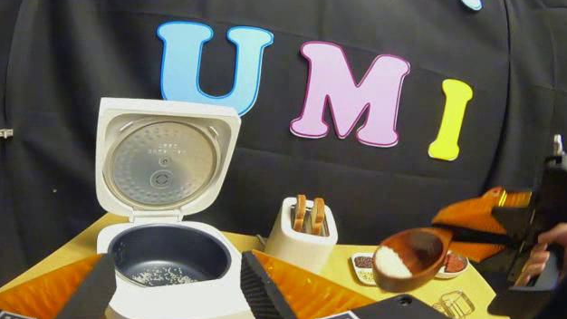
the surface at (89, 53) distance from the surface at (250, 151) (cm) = 59.3
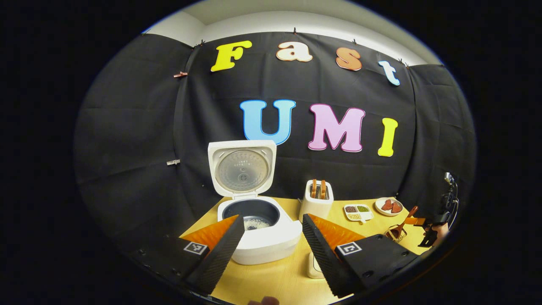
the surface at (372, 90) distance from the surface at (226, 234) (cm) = 103.5
